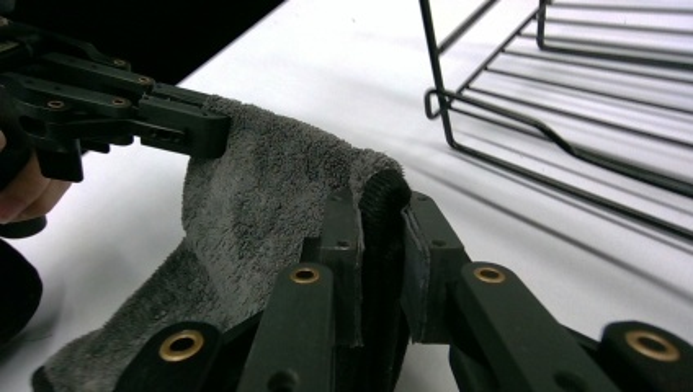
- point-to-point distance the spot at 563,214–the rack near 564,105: 79 mm
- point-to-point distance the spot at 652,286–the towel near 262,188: 169 mm
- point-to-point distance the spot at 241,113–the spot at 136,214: 178 mm
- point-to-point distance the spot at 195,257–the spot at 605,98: 249 mm
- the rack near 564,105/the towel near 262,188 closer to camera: the towel
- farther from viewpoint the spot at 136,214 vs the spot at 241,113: the spot at 136,214
